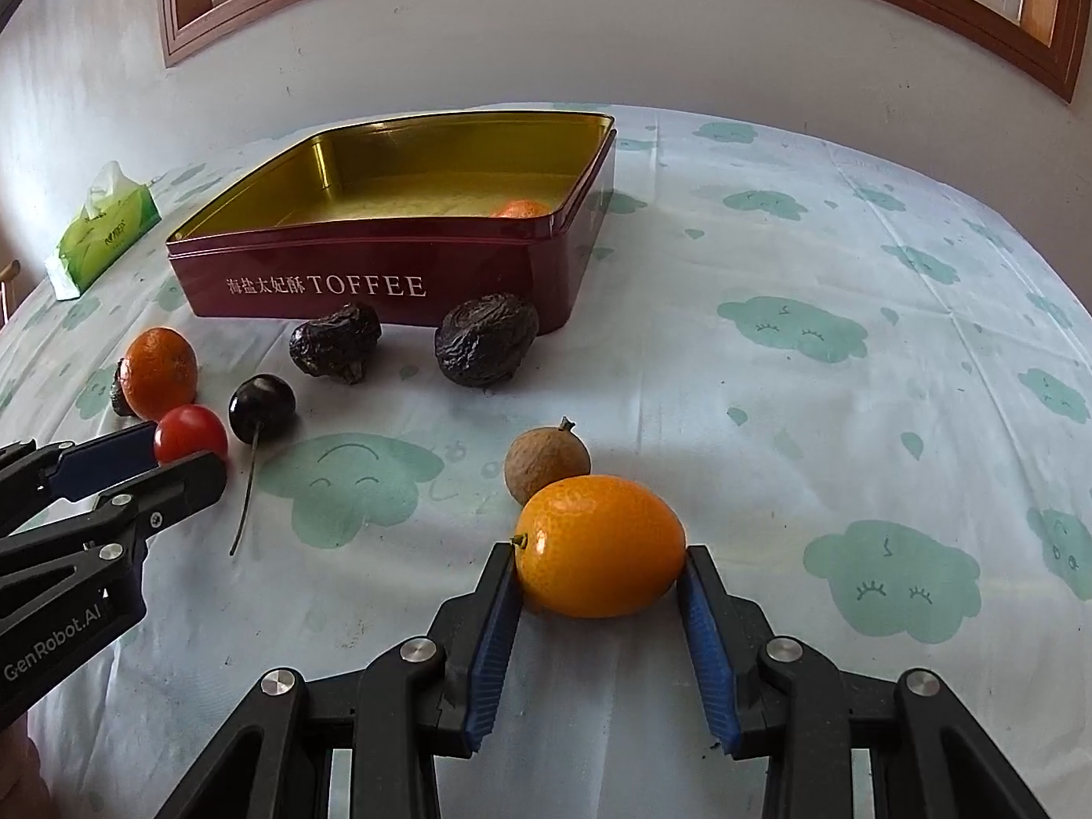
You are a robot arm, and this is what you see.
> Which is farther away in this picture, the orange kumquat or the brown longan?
brown longan
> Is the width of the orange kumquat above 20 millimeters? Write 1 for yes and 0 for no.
1
